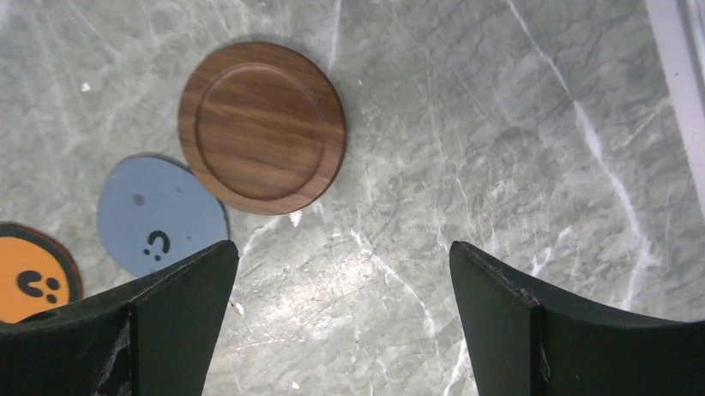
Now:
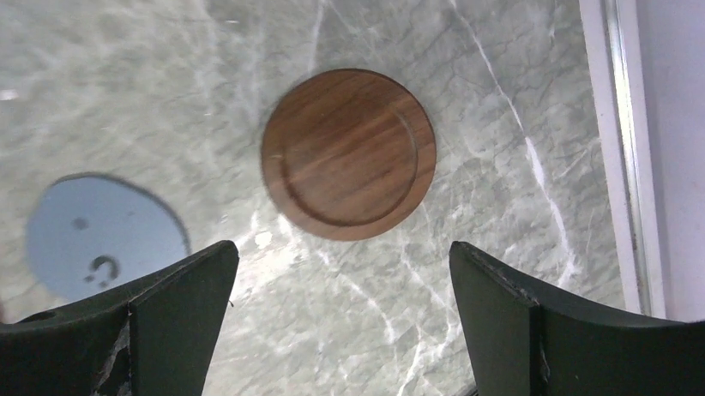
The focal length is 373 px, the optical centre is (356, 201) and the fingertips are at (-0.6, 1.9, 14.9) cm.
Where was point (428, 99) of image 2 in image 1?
[457, 65]
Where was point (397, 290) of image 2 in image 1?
[435, 276]
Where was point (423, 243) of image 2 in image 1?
[461, 224]
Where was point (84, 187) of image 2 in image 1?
[142, 166]
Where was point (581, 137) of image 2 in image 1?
[645, 98]
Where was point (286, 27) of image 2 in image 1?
[310, 4]
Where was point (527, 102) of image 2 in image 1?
[572, 61]
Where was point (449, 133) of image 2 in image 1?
[483, 100]
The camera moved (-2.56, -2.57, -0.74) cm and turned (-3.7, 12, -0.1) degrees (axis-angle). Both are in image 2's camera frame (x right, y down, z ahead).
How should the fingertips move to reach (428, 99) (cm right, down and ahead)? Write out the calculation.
Match in image 1: (457, 65)
Lens distortion: small
Corrected for the turn = (457, 65) rotated by (3.7, -12, 0.1) degrees = (378, 42)
Shift in y = 42 - 99 = -57 px
Pixels from centre = 42 - 201 = -159 px
Depth = (focal length * move down - pixels from centre * move ahead) / shift = (373 * (-2.57) - (-159) * (-0.74)) / (-57) = (-958.61 - 117.66) / (-57) = -1076.27 / (-57) = 18.9 cm
Right of the camera = (x - centre x) * depth / focal length = (428 - 356) * 18.9 / 373 = 3.6 cm
Down from the camera = (y - centre y) * depth / focal length = (99 - 201) * 18.9 / 373 = -5.2 cm
From the fingertips = (right, down, depth) - fingertips = (3.6, -5.2, 18.9) - (-0.6, 1.9, 14.9) = (4.2, -7.1, 4.0) cm
Between the fingers? no
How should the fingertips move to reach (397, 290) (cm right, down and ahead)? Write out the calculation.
Match in image 1: (435, 276)
Lens distortion: small
Corrected for the turn = (435, 276) rotated by (3.7, -12, 0.1) degrees = (355, 250)
Shift in x = 355 - 397 = -42 px
Pixels from centre = 355 - 356 = -1 px
Depth = (focal length * move right - pixels from centre * move ahead) / shift = (373 * (-2.56) - (-1) * (-0.74)) / (-42) = (-954.88 - 0.74) / (-42) = -955.62 / (-42) = 22.8 cm
Right of the camera = (x - centre x) * depth / focal length = (397 - 356) * 22.8 / 373 = 2.5 cm
Down from the camera = (y - centre y) * depth / focal length = (290 - 201) * 22.8 / 373 = 5.4 cm
From the fingertips = (right, down, depth) - fingertips = (2.5, 5.4, 22.8) - (-0.6, 1.9, 14.9) = (3.1, 3.5, 7.9) cm
Between the fingers? no
